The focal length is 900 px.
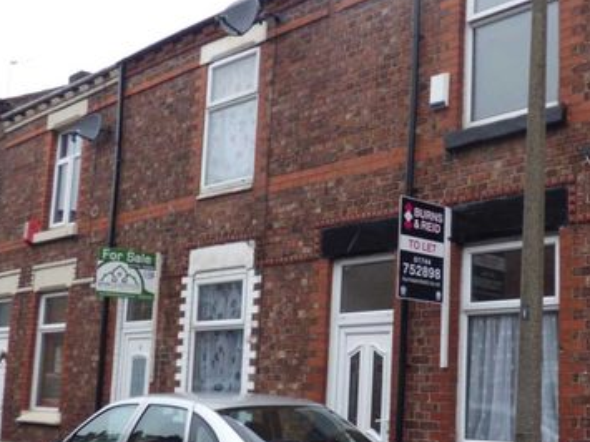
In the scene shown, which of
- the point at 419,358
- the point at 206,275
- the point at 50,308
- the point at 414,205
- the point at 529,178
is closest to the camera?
the point at 529,178

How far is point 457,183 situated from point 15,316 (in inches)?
382

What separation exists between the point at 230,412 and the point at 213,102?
6.56 m

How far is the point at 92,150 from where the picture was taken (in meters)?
14.5

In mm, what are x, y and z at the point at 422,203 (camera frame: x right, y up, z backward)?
(1005, 139, -7003)

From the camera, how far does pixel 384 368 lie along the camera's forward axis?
8.98 metres

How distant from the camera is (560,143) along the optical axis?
7595mm

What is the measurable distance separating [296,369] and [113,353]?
4084mm

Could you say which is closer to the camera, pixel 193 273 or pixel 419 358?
pixel 419 358

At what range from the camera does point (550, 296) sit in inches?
297

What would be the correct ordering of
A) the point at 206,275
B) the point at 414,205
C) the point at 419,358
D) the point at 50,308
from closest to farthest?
the point at 414,205 < the point at 419,358 < the point at 206,275 < the point at 50,308

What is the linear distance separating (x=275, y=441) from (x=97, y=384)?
7519mm

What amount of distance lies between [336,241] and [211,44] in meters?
4.08

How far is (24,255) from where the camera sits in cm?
1571

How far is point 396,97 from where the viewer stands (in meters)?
9.35

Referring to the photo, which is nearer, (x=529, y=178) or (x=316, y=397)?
(x=529, y=178)

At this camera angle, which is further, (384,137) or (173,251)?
(173,251)

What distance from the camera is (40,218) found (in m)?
15.5

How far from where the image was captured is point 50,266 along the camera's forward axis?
14.9m

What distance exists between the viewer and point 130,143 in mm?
13637

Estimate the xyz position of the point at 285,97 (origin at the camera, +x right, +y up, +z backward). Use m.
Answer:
(-0.11, 1.48, -10.90)

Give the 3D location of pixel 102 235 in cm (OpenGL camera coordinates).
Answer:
(-286, -22, -1381)

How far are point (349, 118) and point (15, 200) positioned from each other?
8653 millimetres
